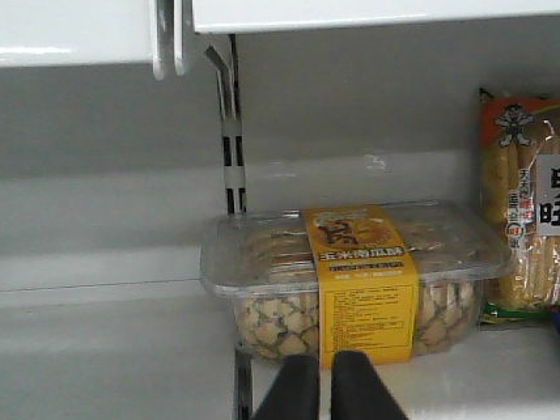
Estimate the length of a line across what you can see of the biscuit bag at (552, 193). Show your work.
Actual size ≈ 18.3 cm
Edge pixels: (550, 309), (554, 98)
Size in the image = √((554 - 550)² + (309 - 98)²) = 211 px
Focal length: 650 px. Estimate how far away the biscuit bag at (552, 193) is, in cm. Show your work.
Depth = focal length · actual size / size in the image = 650 · 18.3 / 211 = 56.4 cm
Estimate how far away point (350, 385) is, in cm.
10.1
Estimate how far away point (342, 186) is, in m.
0.606
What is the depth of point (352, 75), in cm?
56.5
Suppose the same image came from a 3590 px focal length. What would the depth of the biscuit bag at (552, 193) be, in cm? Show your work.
Depth = focal length · actual size / size in the image = 3590 · 18.3 / 211 = 311.4 cm
